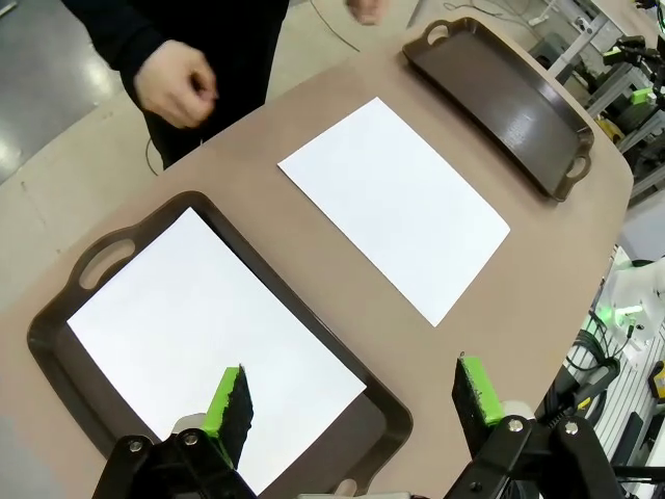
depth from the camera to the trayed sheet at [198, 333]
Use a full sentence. The camera sees the trayed sheet at [198, 333] at a depth of 0.400 m.
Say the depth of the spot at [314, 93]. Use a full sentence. Looking through the camera, the spot at [314, 93] is about 0.537 m away.
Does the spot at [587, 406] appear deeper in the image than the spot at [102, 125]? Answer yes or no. No.
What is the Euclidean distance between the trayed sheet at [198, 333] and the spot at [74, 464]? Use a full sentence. As the crow flies, the trayed sheet at [198, 333] to the spot at [74, 464] is 0.234 m.
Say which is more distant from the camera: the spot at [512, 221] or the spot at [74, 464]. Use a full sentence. For the spot at [512, 221] versus the spot at [74, 464], the deeper object is the spot at [512, 221].
